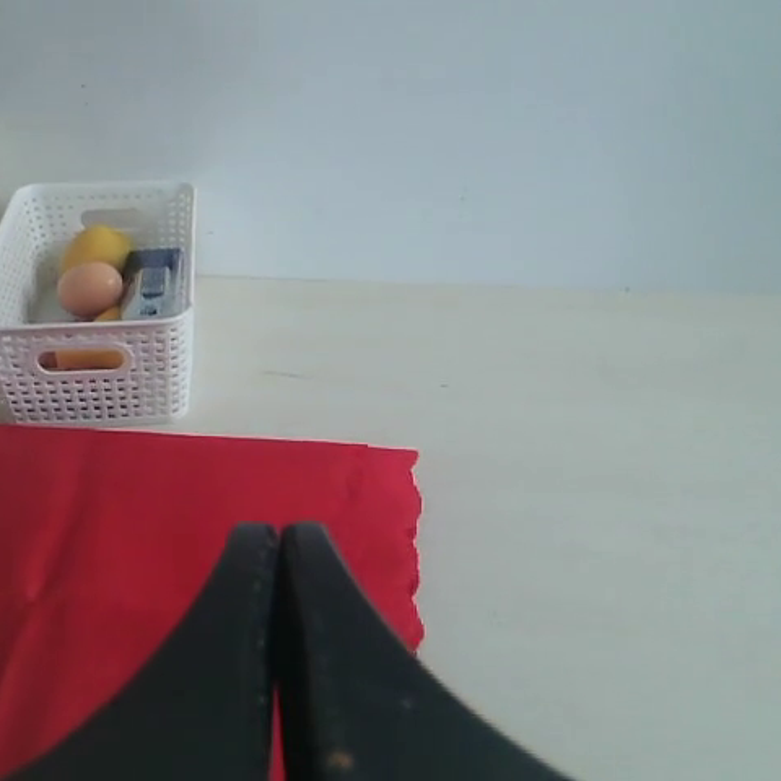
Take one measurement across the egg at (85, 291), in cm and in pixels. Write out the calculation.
Real span ≈ 5.1 cm
Opposite edges: (57, 291), (121, 291)
Span in the image = 121 - 57 = 64 px
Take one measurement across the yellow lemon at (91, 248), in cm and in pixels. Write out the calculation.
Real span ≈ 5.3 cm
Opposite edges: (65, 249), (130, 247)
Span in the image = √((130 - 65)² + (249 - 247)²) = 65 px
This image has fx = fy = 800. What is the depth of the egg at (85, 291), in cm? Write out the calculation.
Depth = focal length · real span / span in the image = 800 · 5.1 / 64 = 63.7 cm
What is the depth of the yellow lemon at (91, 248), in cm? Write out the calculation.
Depth = focal length · real span / span in the image = 800 · 5.3 / 65 = 65.2 cm
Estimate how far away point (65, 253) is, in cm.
66.2
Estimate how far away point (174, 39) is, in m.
0.601
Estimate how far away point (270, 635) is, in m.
0.093
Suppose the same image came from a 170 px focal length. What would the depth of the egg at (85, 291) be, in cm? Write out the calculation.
Depth = focal length · real span / span in the image = 170 · 5.1 / 64 = 13.5 cm
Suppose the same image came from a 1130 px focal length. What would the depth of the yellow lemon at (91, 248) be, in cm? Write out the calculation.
Depth = focal length · real span / span in the image = 1130 · 5.3 / 65 = 92.1 cm
